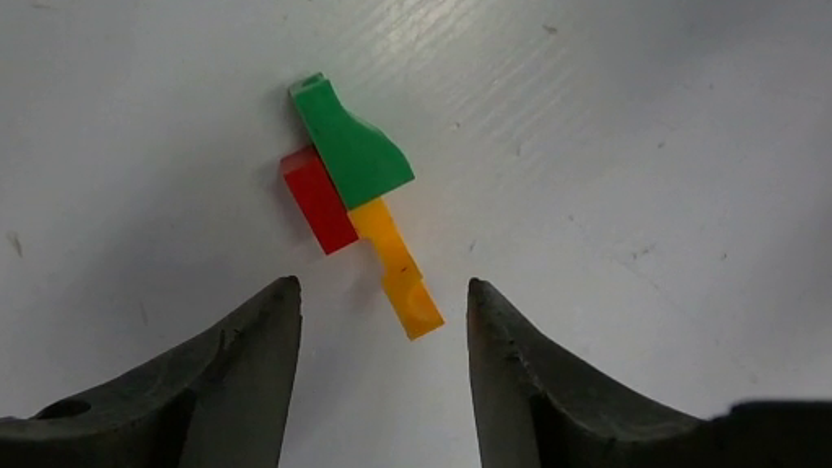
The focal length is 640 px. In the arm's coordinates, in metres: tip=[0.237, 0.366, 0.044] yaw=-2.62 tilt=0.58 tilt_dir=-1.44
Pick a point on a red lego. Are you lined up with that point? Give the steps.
Red lego: pixel (302, 168)
Spot straight below the gripper: (370, 268)
Gap right in the picture ≈ -0.015 m
Gap up in the picture ≈ 0.025 m
Picture right, in the arm's axes = (cos(yaw), sin(yaw)) = (cos(-2.62), sin(-2.62)) = (-0.867, -0.498)
Picture up, in the arm's axes = (-sin(yaw), cos(yaw)) = (0.498, -0.867)
Move = gap right × picture right + gap up × picture up = -0.015 × (-0.867, -0.498) + 0.025 × (0.498, -0.867) = (0.025, -0.014) m
New position = tip + move = (0.237, 0.366) + (0.025, -0.014) = (0.262, 0.352) m
Distance to move = √(0.025² + (-0.014)²) = 0.029 m
Lined up (within 0.02 m)? 0.029 ≥ 0.02, so no
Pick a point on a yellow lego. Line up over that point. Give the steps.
Yellow lego: pixel (407, 291)
Spot straight below the gripper: (370, 268)
Gap right in the picture ≈ 0.009 m
Gap up in the picture ≈ -0.005 m
Picture right, in the arm's axes = (cos(yaw), sin(yaw)) = (cos(-2.62), sin(-2.62)) = (-0.867, -0.498)
Picture up, in the arm's axes = (-sin(yaw), cos(yaw)) = (0.498, -0.867)
Move = gap right × picture right + gap up × picture up = 0.009 × (-0.867, -0.498) + (-0.005) × (0.498, -0.867) = (-0.010, 0.000) m
New position = tip + move = (0.237, 0.366) + (-0.010, 0.000) = (0.227, 0.366) m
Distance to move = √((-0.010)² + 0.000²) = 0.010 m
Already lined up (within 0.02 m)? 0.010 < 0.02, so yes
